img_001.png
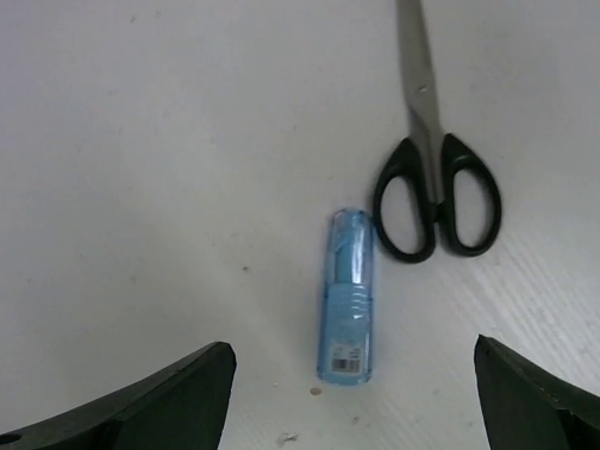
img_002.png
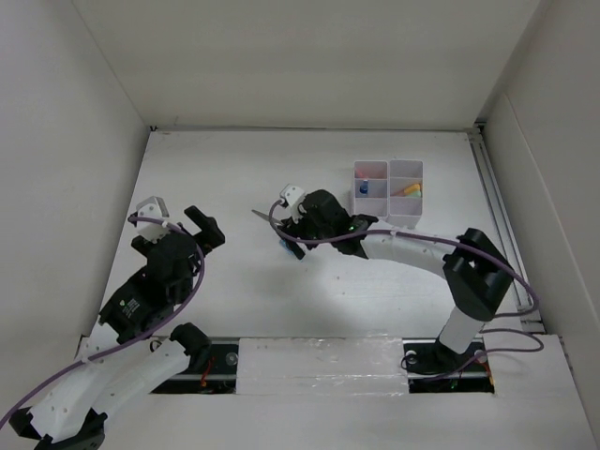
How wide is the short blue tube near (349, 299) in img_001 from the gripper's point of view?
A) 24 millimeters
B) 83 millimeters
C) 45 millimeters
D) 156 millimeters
A) 24 millimeters
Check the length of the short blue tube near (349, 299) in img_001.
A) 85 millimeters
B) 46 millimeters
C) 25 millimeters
A) 85 millimeters
